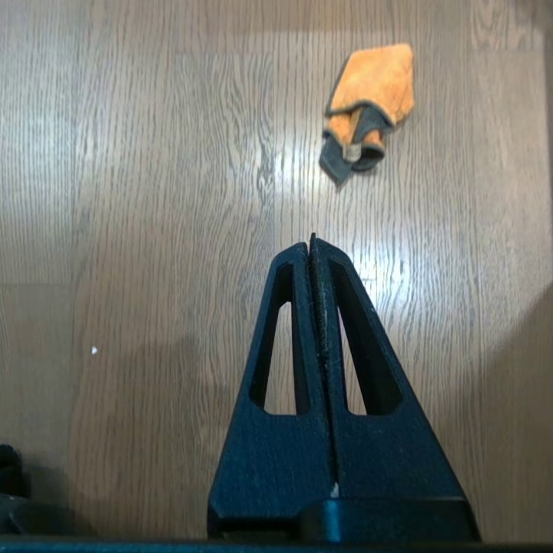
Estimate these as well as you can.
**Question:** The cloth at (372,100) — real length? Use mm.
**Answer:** 188 mm

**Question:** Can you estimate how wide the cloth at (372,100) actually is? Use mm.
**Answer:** 93 mm

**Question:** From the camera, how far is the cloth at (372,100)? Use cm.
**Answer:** 57.5 cm

